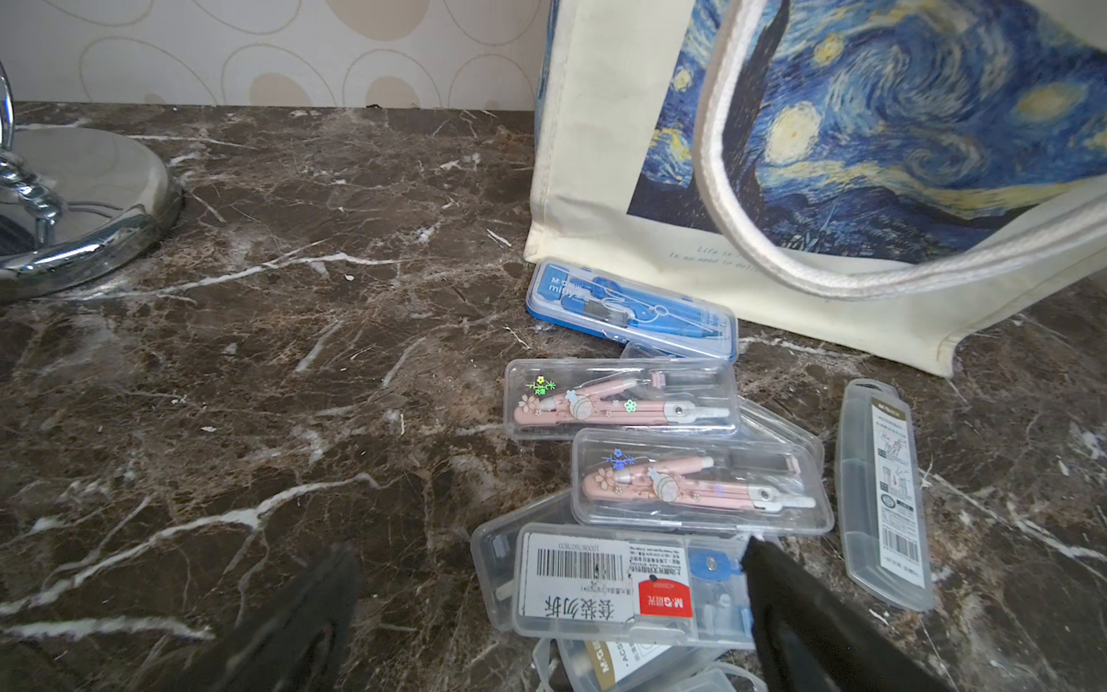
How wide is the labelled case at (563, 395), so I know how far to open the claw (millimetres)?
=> Roughly 39 millimetres.
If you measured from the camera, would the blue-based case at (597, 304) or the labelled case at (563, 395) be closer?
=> The labelled case.
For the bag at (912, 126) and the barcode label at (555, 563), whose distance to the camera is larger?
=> The bag.
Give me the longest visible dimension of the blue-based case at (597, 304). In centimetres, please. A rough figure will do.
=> Roughly 16 centimetres.
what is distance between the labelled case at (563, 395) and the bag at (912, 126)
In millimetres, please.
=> Roughly 234 millimetres.
